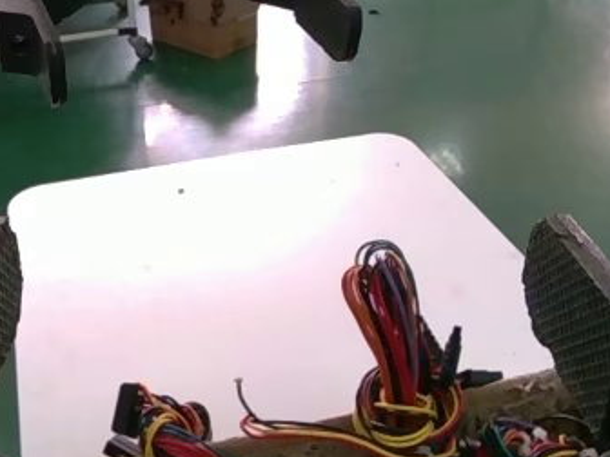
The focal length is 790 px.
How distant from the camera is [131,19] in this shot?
2.92m

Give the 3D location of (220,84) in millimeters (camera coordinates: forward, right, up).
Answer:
(2626, -286, 484)

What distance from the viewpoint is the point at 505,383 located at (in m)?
0.40

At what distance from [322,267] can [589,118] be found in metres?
1.87

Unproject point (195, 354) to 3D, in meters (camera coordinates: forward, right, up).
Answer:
(0.762, -0.107, -0.121)

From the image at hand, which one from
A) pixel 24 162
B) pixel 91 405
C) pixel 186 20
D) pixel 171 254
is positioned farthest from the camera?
pixel 186 20

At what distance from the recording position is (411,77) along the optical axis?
2716 millimetres

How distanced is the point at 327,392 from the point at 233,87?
78.50 inches

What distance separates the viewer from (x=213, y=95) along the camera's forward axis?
2.56 m

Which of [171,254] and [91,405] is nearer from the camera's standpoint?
[91,405]

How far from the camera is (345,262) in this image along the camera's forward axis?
88.9cm

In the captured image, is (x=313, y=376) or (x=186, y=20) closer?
(x=313, y=376)

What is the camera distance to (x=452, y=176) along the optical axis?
86.79 inches

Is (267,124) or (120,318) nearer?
(120,318)

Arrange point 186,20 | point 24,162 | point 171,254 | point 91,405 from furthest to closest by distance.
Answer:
point 186,20
point 24,162
point 171,254
point 91,405

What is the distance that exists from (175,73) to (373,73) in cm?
67.7

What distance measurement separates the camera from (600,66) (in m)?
2.83

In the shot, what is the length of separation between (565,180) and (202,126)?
1038 mm

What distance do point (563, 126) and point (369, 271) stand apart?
89.75 inches

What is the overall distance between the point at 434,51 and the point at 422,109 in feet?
1.54

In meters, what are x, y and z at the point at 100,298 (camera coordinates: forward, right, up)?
(0.821, -0.216, -0.074)

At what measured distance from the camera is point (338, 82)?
266.6cm

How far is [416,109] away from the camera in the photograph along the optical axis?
251.8 centimetres
